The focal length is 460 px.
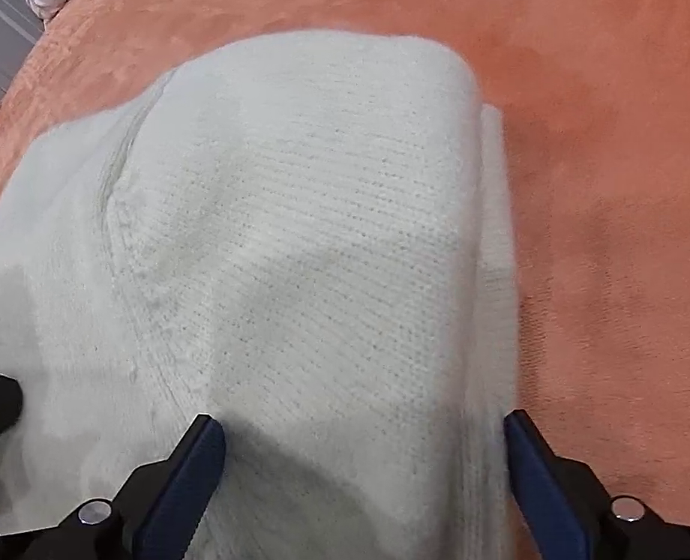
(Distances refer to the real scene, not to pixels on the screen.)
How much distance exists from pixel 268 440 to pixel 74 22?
950 mm

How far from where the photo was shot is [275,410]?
10.6cm

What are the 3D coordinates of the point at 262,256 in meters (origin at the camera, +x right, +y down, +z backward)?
(-0.021, -0.006, -0.117)

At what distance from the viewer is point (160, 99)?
15.3cm

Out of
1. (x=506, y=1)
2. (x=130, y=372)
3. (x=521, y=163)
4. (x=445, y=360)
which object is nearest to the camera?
(x=445, y=360)

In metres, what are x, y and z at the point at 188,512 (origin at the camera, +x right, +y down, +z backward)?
(-0.033, 0.048, -0.083)

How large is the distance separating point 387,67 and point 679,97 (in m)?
0.116

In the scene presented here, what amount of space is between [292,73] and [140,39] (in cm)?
38.4

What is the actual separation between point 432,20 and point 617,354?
0.183 metres

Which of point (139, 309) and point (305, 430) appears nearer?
point (305, 430)

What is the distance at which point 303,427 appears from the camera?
0.102 m

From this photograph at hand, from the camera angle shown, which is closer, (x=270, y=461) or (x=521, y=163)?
(x=270, y=461)

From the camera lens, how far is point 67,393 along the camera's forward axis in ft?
0.443

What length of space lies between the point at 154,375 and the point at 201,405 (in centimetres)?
2.0

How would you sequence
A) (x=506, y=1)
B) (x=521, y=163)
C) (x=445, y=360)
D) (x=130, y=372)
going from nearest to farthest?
(x=445, y=360) → (x=130, y=372) → (x=521, y=163) → (x=506, y=1)

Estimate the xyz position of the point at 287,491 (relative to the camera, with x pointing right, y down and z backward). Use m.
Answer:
(-0.014, 0.049, -0.100)

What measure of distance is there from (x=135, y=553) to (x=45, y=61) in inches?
35.68

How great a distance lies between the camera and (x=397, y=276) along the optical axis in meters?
0.102

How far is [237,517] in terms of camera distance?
10.3cm

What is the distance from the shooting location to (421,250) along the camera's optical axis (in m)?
0.102

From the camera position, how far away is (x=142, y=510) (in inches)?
2.79

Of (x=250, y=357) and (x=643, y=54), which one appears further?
(x=643, y=54)

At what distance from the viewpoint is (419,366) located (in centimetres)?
9.5
